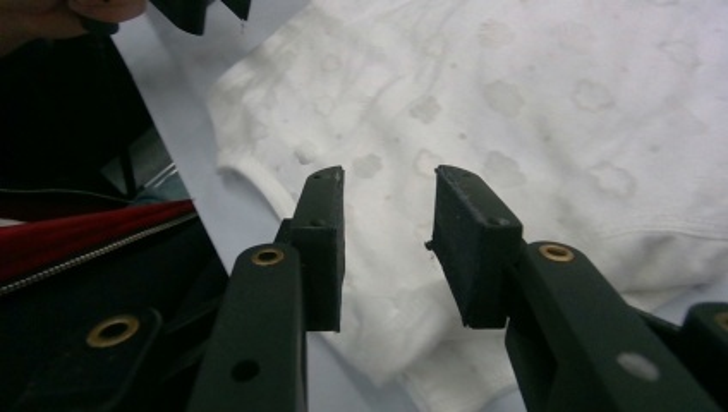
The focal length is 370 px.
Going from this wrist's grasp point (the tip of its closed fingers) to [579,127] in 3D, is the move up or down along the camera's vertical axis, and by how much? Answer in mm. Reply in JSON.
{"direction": "up", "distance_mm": 38}

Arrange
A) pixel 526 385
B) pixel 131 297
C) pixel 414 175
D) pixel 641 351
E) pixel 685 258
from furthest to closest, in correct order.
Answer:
pixel 131 297, pixel 414 175, pixel 685 258, pixel 526 385, pixel 641 351

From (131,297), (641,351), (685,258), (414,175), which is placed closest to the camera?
(641,351)

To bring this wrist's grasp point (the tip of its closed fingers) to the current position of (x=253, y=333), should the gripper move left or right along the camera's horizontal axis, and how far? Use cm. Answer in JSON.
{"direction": "left", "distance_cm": 2.5}

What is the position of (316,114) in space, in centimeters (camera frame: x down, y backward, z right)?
(-5.4, -21.8, -2.7)

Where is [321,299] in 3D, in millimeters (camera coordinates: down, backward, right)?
(21, -82, -9)

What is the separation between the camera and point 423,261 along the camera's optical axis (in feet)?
0.52

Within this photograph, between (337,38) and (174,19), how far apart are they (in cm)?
9.9

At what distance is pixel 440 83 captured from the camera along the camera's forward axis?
18.2cm

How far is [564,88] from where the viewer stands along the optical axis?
0.514ft

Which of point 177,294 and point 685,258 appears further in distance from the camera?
point 177,294

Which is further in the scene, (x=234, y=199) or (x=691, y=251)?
(x=234, y=199)

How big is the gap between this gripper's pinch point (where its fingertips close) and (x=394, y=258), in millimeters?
52

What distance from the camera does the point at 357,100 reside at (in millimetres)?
207

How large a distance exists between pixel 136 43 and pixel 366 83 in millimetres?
300

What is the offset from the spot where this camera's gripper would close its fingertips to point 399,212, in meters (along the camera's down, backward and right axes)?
(-0.004, -0.056, 0.007)

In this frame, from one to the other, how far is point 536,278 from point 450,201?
0.110 feet

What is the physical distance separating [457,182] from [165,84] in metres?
0.31

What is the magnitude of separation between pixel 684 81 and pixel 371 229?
140mm

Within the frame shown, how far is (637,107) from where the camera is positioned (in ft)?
0.48

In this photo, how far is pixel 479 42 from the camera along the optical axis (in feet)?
0.59

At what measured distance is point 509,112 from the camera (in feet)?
0.53

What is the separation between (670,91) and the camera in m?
0.15

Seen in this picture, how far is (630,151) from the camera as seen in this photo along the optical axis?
144mm

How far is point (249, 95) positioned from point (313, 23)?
7.3cm

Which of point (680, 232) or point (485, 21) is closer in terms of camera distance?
point (680, 232)

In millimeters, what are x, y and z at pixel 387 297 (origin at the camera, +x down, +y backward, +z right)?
(38, -154, 10)
